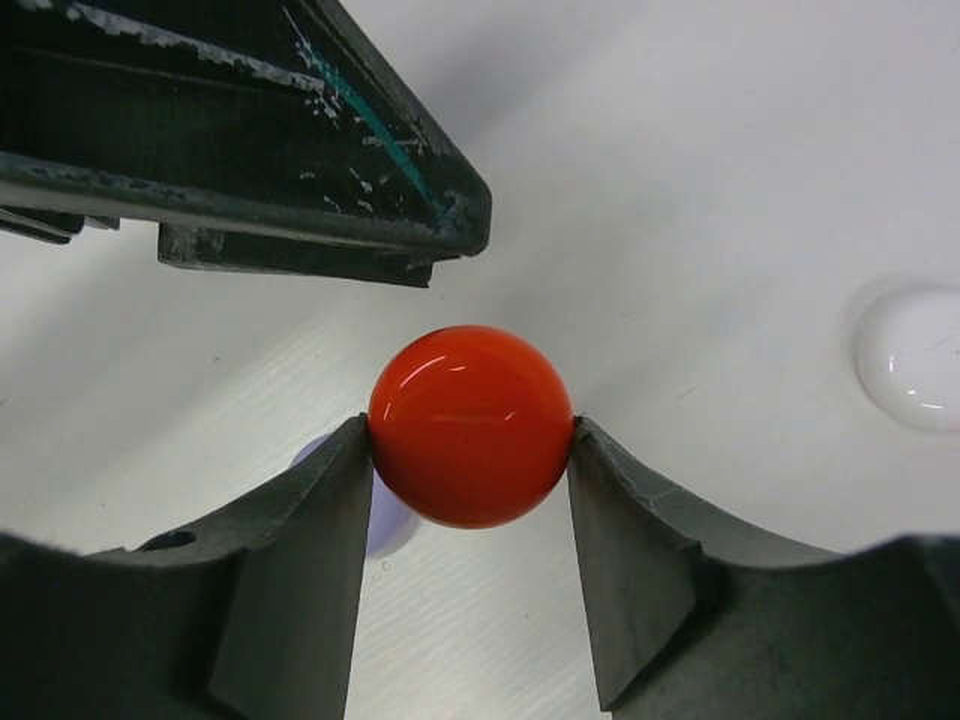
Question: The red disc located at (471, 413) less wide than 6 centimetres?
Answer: Yep

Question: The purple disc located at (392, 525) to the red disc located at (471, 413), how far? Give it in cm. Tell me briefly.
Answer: Close to 10.9 centimetres.

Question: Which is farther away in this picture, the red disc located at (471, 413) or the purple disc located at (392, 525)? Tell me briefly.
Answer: The purple disc, I'd say.

